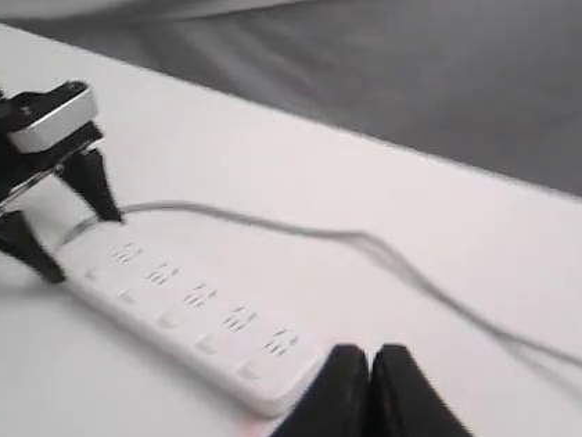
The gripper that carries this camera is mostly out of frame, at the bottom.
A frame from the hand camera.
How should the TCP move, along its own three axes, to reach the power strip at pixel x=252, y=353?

left 8.0 centimeters, down 19.1 centimeters, forward 35.7 centimeters

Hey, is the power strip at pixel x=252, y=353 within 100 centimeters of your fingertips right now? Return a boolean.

true

